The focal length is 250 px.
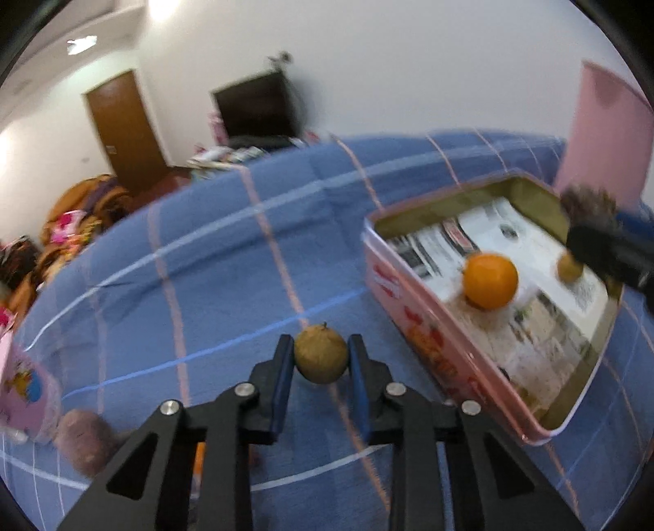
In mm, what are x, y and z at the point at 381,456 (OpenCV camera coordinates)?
(30, 87, 98)

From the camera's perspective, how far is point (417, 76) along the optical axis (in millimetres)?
747

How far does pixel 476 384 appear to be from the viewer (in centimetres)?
8.6

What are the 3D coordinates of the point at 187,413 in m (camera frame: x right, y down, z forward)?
(-0.044, 0.045, 0.067)

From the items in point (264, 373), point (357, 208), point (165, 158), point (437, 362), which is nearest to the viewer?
point (264, 373)

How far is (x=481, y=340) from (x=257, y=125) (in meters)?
1.692

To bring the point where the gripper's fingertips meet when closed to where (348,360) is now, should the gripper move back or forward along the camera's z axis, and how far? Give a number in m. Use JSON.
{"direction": "back", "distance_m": 0.020}

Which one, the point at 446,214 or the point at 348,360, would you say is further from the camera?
the point at 446,214

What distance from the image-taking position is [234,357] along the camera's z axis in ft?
0.491

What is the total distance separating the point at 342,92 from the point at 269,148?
0.582m

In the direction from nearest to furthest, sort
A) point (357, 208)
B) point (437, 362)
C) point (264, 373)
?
point (264, 373)
point (437, 362)
point (357, 208)

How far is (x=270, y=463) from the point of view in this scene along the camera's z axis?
102mm

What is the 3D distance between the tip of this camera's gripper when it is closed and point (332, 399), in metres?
0.031

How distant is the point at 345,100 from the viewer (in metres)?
1.052

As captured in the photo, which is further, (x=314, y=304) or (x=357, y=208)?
(x=357, y=208)

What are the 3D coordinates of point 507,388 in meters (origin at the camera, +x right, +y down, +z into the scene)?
(0.072, 0.042, 0.069)

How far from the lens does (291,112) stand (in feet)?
3.854

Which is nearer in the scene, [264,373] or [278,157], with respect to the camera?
[264,373]

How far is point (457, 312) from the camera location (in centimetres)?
14.5

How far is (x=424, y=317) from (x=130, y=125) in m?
4.348

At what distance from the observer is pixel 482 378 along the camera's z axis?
8.1cm

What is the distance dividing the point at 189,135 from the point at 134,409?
320.8 centimetres

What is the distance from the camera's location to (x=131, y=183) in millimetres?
2843

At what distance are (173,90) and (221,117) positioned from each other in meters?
1.396

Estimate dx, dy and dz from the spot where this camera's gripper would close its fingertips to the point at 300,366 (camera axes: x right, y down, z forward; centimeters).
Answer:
(-0.9, 0.5, -2.1)

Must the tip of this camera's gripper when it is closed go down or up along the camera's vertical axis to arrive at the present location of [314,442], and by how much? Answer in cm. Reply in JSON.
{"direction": "down", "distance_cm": 4.8}

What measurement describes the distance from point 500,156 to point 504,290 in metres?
0.202
